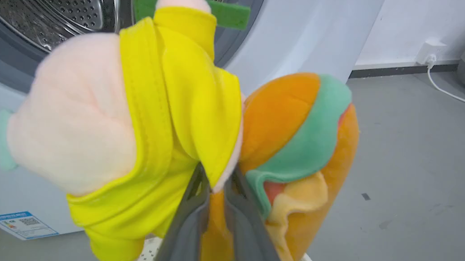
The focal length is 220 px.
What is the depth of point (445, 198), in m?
0.58
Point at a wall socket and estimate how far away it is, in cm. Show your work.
Position in the image: (432, 47)
Edge pixels: (421, 64), (438, 39)
Size in pixels = sqrt((438 - 421)^2 + (64 - 39)^2) = 30 px
Actual size ≈ 12.2 cm
Depth = focal length * actual size / size in pixels = 220 * 12.2 / 30 = 89.5 cm
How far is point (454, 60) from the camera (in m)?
1.02
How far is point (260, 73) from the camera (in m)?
0.29
